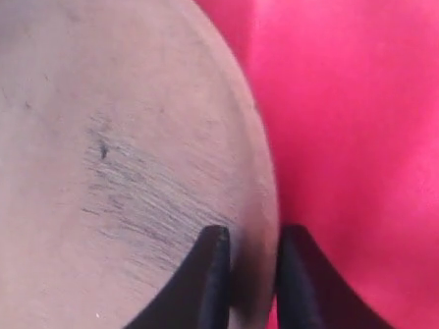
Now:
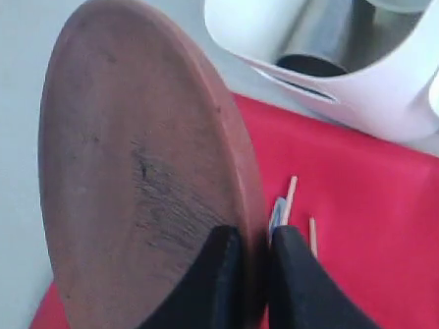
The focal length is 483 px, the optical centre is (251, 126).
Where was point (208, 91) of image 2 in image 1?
moved
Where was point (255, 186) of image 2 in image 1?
moved
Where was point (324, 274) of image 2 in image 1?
on the gripper
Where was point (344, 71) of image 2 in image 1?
out of view
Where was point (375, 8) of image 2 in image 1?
out of view
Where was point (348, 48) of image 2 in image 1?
out of view
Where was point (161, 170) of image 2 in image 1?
moved
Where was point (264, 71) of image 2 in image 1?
out of view
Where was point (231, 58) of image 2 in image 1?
out of view
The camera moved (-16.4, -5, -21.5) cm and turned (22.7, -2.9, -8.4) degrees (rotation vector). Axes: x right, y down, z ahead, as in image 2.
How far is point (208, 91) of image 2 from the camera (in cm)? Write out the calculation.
In image 1: it moved, so can't triangulate
Depth by eye ~ 11.9 cm
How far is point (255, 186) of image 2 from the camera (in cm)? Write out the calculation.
In image 1: it moved, so can't triangulate
Depth by eye ~ 11.2 cm
